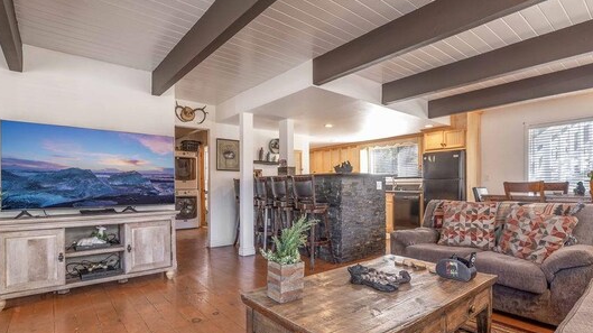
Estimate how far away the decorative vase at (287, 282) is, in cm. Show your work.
Edges: (285, 264), (285, 303)
Real size ≈ 18.2 cm
Apparent size = 303 − 264 = 39 px
Focal length ≈ 310 px
Distance from the camera = focal length × real size ÷ apparent size = 310 × 18.2 ÷ 39 = 144.7 cm
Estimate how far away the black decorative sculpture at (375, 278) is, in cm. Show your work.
Edges: (348, 272), (410, 280)
Real size ≈ 34.8 cm
Apparent size = √((410 − 348)² + (280 − 272)²) = 63 px
Distance from the camera = focal length × real size ÷ apparent size = 310 × 34.8 ÷ 63 = 171.2 cm
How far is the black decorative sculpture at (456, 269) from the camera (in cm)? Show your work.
Edges: (435, 267), (476, 267)
Real size ≈ 23.3 cm
Apparent size = 476 − 435 = 41 px
Distance from the camera = focal length × real size ÷ apparent size = 310 × 23.3 ÷ 41 = 176.2 cm
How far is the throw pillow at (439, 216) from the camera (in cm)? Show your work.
Edges: (441, 200), (437, 229)
Real size ≈ 30.1 cm
Apparent size = √((441 − 437)² + (229 − 200)²) = 29 px
Distance from the camera = focal length × real size ÷ apparent size = 310 × 30.1 ÷ 29 = 321.8 cm
